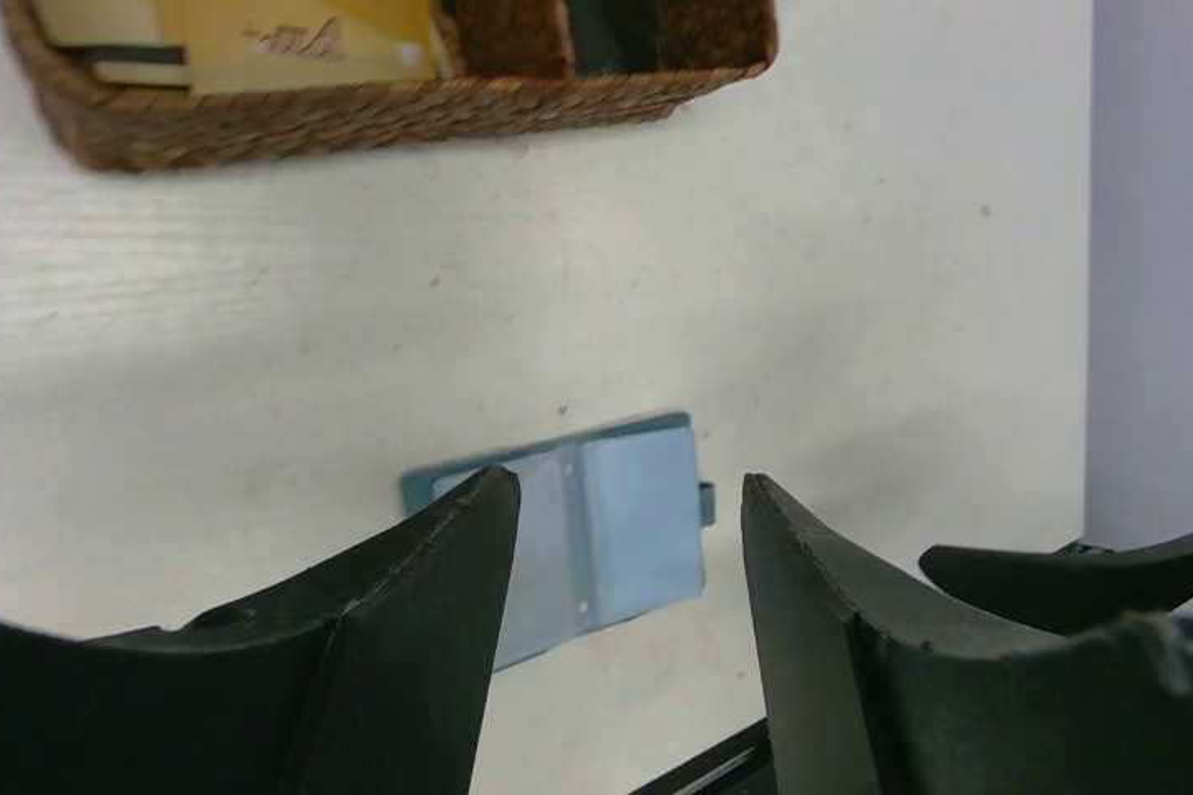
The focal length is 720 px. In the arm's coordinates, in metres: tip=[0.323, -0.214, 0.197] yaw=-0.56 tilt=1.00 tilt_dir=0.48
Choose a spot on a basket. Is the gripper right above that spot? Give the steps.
Basket: at (125, 128)
Where the gripper would land: (366, 418)
Error right in the image ≈ -0.080 m
Error up in the image ≈ 0.089 m
Image right, in the arm's axes = (cos(yaw), sin(yaw)) = (cos(-0.56), sin(-0.56)) = (0.847, -0.531)
Image up, in the arm's axes = (-sin(yaw), cos(yaw)) = (0.531, 0.847)
Move = error right · image right + error up · image up = -0.080 · (0.847, -0.531) + 0.089 · (0.531, 0.847) = (-0.021, 0.118) m
Target = tip + move = (0.323, -0.214) + (-0.021, 0.118) = (0.302, -0.096) m
Distance to move = √((-0.021)² + 0.118²) = 0.120 m
Lined up (within 0.02 m)? 0.120 ≥ 0.02, so no
